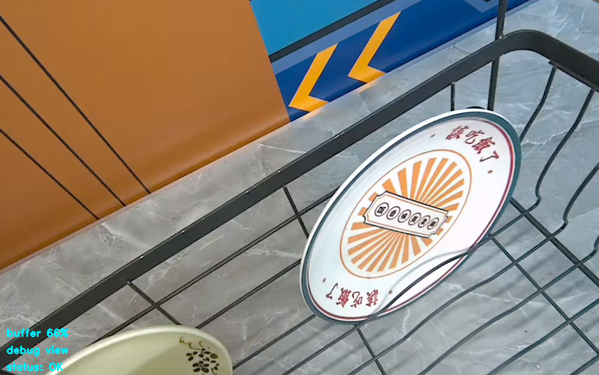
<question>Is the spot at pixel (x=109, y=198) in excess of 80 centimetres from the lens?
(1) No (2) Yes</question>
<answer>(1) No</answer>
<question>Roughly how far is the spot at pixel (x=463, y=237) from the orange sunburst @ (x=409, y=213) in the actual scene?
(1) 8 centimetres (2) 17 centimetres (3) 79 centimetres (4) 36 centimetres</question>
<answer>(1) 8 centimetres</answer>
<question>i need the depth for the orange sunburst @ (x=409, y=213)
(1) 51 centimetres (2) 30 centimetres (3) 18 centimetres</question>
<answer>(2) 30 centimetres</answer>
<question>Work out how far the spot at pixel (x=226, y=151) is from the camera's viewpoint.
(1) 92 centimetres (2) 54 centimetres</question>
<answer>(2) 54 centimetres</answer>
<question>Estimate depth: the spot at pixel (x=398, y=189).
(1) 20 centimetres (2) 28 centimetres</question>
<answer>(2) 28 centimetres</answer>
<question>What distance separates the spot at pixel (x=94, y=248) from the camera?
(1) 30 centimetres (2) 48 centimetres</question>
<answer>(2) 48 centimetres</answer>
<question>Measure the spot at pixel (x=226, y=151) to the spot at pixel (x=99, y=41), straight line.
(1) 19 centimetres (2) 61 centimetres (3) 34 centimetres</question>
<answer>(1) 19 centimetres</answer>
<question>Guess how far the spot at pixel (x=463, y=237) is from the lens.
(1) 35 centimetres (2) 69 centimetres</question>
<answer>(1) 35 centimetres</answer>
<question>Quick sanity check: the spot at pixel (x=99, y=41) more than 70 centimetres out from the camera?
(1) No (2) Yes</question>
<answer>(1) No</answer>
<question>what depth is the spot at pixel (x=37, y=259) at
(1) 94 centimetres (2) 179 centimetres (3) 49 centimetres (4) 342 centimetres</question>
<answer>(3) 49 centimetres</answer>
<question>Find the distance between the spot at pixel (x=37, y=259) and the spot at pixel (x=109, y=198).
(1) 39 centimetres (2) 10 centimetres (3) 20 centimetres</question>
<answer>(2) 10 centimetres</answer>
